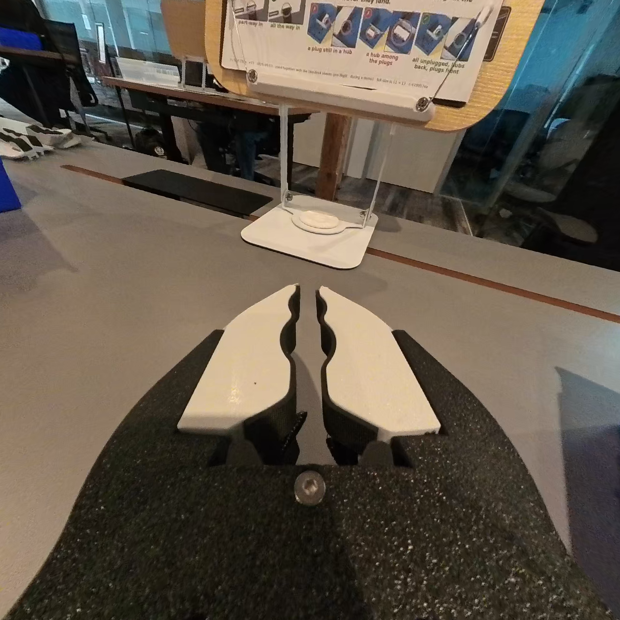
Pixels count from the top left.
Looking at this photo, is the spot at pixel <615, 249> or the spot at pixel <186, 91> farther from where the picture was taken?
spot at pixel <186, 91>
Compared with the spot at pixel <281, 98>, is the spot at pixel <518, 130> farther from the camera? Yes or no?
yes
Depth estimate for the spot at pixel <100, 117>, please. Measure in m. Leave out the unit.
4.31
Work out how far the spot at pixel <590, 1> is from the camera's viewpoint. Measure in m. Leave out the unit.
2.39
please estimate depth for the spot at pixel <567, 419>
Measure in m. Leave out the unit.
0.20
